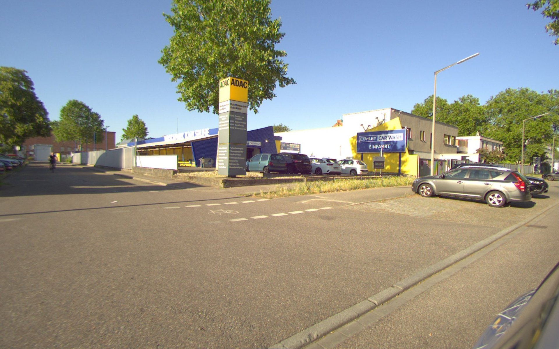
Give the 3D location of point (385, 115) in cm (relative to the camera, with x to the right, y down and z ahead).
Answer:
(1310, -637, 3434)

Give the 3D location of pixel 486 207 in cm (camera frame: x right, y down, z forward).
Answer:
(785, 131, 1080)

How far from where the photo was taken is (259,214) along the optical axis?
797 cm

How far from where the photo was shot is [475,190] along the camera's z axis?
11.9m

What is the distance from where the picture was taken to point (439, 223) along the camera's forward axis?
7657mm

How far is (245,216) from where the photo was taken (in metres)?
7.70

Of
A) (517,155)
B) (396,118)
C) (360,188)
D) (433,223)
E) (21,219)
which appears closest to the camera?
(21,219)

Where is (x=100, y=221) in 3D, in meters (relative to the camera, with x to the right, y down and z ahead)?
(-3.98, 1.09, 6.57)

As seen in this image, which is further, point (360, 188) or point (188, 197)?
point (360, 188)

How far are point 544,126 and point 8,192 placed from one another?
272 ft

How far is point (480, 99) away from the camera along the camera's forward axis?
249 ft

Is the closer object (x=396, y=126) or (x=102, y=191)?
(x=102, y=191)

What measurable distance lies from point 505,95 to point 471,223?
260 ft

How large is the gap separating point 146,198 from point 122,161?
23.7 m

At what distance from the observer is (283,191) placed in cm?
1265

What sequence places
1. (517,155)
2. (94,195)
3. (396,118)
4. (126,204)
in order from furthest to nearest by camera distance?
(517,155), (396,118), (94,195), (126,204)

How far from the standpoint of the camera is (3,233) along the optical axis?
17.5 ft

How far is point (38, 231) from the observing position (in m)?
5.52

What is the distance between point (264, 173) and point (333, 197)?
24.7 ft

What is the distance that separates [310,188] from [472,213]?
6.42 m

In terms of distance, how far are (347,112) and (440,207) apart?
29837mm

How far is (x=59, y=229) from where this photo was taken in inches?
225

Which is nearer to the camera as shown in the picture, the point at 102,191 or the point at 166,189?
the point at 102,191
